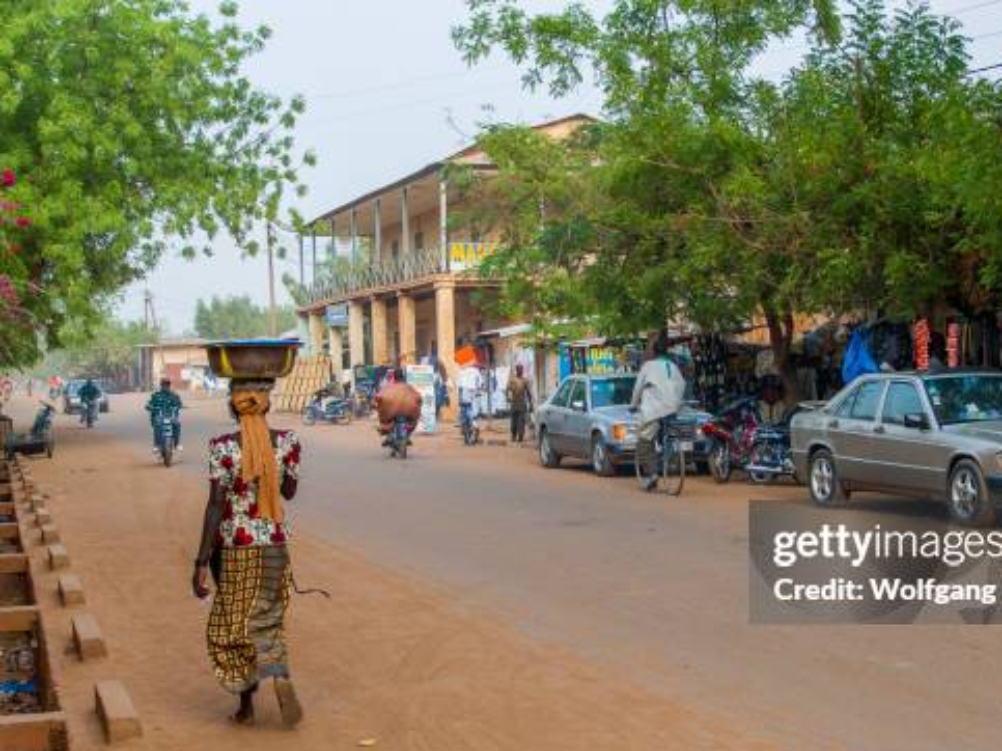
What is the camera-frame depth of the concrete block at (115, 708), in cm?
648.8
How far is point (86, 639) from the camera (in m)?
8.047
